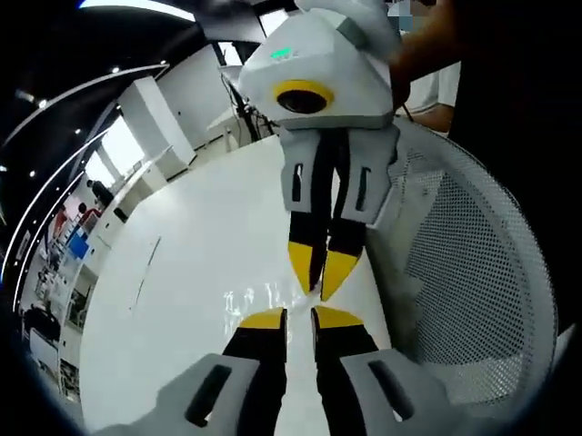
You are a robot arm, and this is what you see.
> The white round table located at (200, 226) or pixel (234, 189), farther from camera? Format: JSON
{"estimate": "pixel (234, 189)"}
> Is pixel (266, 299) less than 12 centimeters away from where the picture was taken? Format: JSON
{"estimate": false}
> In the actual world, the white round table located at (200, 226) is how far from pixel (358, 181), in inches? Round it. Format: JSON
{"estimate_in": 18}
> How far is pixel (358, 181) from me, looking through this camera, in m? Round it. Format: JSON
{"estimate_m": 0.11}
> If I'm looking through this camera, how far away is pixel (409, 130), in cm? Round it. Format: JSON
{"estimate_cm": 21}
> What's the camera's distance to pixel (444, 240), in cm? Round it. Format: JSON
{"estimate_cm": 18}
